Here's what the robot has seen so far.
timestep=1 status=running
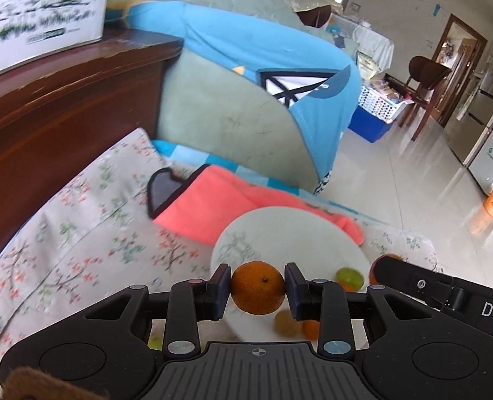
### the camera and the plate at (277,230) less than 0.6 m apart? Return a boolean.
True

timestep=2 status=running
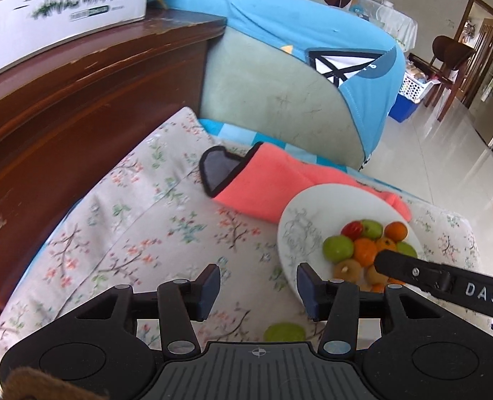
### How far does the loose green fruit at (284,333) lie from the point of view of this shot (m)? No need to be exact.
0.20 m

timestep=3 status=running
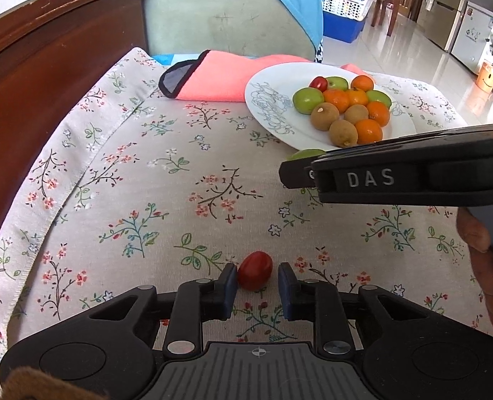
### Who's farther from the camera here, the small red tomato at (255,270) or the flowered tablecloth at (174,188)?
The flowered tablecloth

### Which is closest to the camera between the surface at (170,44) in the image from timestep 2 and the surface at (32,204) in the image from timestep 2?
The surface at (32,204) in the image from timestep 2

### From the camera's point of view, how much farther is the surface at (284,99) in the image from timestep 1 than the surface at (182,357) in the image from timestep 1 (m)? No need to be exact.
0.32 m

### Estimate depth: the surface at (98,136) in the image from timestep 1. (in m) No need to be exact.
0.31 m

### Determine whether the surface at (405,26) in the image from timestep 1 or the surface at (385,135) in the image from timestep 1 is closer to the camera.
The surface at (385,135) in the image from timestep 1

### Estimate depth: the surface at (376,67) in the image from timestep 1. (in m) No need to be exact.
1.41 m

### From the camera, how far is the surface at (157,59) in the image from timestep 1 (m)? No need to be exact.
0.33 m

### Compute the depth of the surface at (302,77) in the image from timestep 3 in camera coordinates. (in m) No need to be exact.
0.32 m

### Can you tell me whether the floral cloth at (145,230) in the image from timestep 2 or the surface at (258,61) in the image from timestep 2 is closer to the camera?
The floral cloth at (145,230) in the image from timestep 2

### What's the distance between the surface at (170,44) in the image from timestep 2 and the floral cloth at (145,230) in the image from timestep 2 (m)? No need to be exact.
0.21 m

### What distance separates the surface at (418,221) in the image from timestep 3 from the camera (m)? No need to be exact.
0.20 m

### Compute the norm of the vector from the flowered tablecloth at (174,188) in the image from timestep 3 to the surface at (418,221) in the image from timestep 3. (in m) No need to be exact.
0.21 m

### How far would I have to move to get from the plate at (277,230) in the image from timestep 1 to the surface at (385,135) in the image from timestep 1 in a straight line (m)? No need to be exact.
2.00 m

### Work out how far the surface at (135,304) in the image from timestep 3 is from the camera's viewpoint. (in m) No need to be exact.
0.08 m

